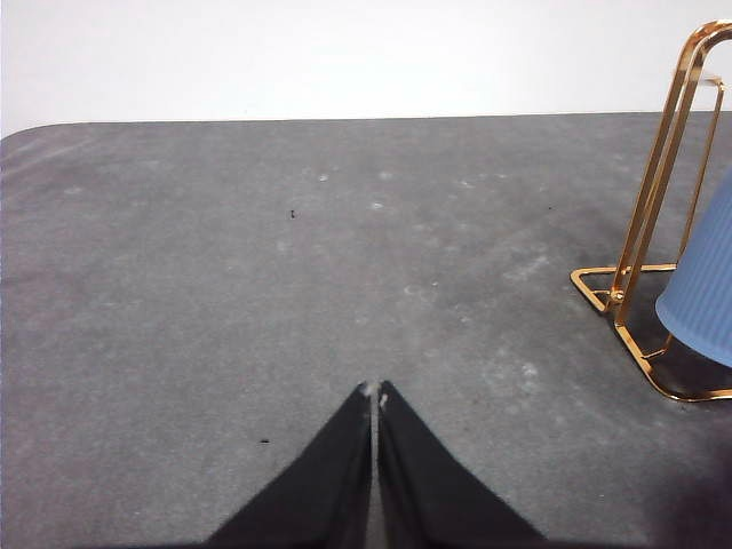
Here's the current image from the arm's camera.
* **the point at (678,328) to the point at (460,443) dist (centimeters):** 12
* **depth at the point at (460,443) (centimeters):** 26
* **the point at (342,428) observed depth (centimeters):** 10
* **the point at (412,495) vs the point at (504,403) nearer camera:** point at (412,495)
